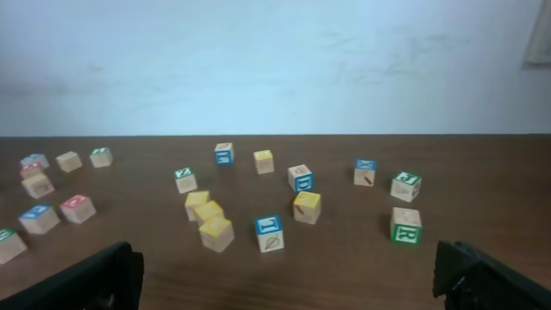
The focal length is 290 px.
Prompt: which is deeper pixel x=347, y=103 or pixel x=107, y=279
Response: pixel x=347, y=103

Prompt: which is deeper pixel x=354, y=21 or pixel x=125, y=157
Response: pixel x=125, y=157

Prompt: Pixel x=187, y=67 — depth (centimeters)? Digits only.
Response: 61.9

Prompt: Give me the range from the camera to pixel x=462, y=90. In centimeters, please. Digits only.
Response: 55.1

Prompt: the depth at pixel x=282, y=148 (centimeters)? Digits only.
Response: 59.9

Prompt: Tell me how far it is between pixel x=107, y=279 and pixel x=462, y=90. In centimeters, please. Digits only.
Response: 64.7

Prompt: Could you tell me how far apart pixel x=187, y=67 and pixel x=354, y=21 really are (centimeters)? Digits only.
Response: 35.5

